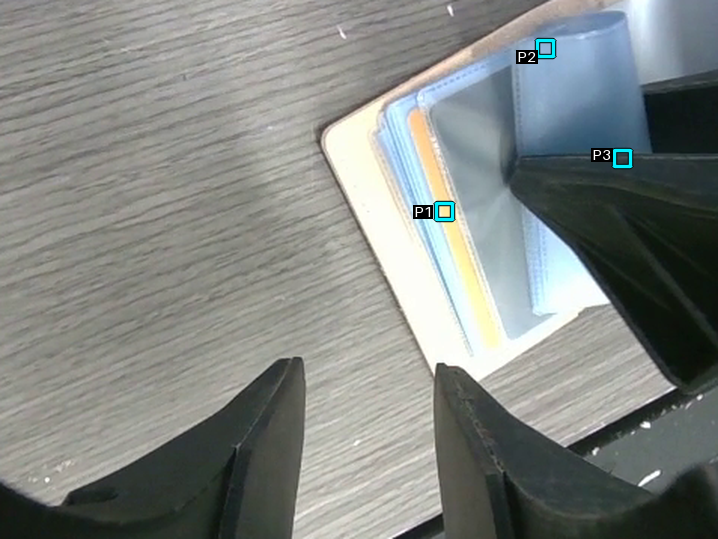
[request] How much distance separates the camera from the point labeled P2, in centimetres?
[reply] 17.8
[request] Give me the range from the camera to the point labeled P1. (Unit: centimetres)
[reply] 20.3
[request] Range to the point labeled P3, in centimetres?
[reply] 16.8
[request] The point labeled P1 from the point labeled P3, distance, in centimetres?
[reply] 5.6
